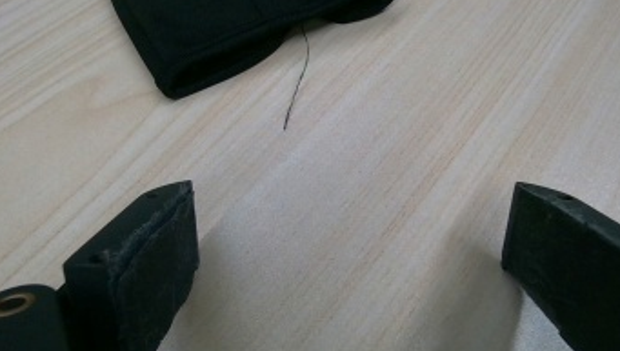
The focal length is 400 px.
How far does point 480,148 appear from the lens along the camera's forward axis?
0.396 ft

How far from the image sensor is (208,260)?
0.346 ft

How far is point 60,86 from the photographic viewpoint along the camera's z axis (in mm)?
133

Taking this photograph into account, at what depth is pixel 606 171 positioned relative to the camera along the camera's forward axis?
11.6cm

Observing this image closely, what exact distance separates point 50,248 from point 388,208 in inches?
3.67

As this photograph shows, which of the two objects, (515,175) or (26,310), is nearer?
(26,310)

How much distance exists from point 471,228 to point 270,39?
0.293 ft

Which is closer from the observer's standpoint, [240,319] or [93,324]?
[93,324]

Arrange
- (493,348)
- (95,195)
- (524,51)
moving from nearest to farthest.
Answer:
(493,348), (95,195), (524,51)

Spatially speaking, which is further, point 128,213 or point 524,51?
point 524,51

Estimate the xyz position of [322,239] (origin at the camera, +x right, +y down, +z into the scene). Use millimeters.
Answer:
(4, 17, 108)

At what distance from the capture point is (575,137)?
12.2 cm

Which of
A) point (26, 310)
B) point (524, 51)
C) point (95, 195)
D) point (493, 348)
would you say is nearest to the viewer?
point (26, 310)

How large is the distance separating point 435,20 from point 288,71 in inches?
2.35

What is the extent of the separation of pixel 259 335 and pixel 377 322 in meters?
0.029

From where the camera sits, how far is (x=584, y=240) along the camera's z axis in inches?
2.70

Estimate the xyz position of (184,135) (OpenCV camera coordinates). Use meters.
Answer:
(-0.039, -0.012, 0.124)

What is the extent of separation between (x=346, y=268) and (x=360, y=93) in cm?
5.9

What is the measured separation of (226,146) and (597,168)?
0.113 meters

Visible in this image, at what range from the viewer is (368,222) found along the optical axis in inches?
4.33

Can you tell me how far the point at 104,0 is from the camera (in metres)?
0.153

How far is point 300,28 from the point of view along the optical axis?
145 millimetres

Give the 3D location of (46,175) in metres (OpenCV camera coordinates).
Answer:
(-0.078, 0.000, 0.117)
